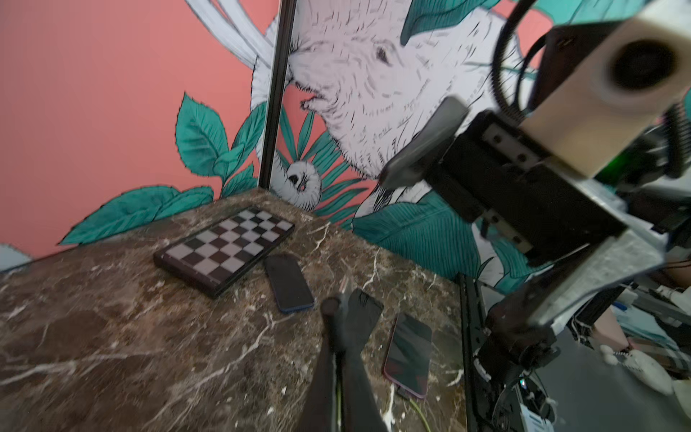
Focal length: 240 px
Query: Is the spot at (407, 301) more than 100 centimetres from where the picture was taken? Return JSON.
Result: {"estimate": false}
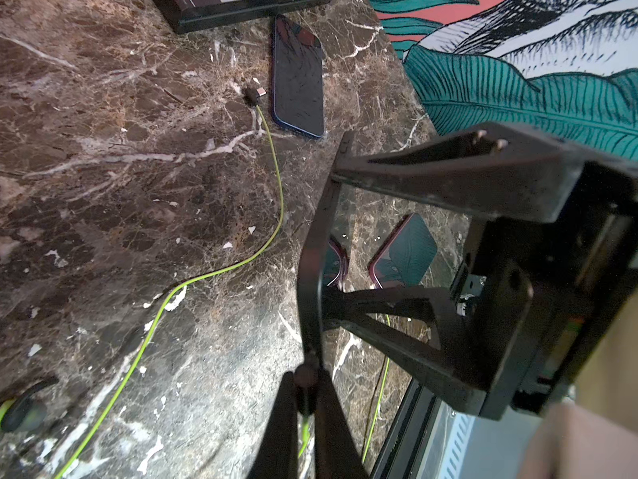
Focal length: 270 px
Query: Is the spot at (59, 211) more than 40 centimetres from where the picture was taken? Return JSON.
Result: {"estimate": false}
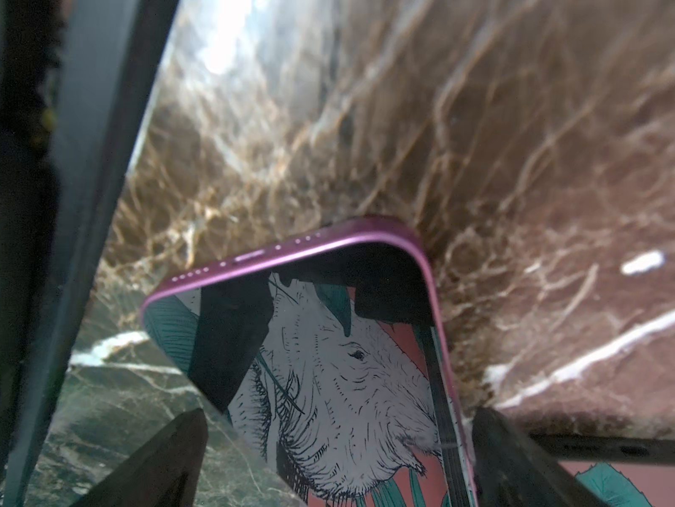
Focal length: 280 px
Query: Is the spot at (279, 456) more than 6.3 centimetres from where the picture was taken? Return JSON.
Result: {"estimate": true}
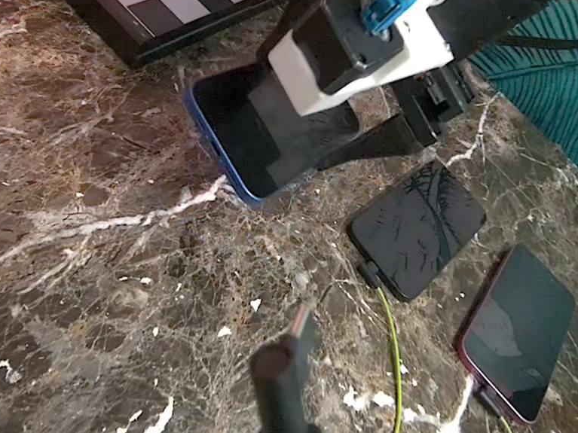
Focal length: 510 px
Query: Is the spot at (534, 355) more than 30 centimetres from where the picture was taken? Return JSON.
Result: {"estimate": true}
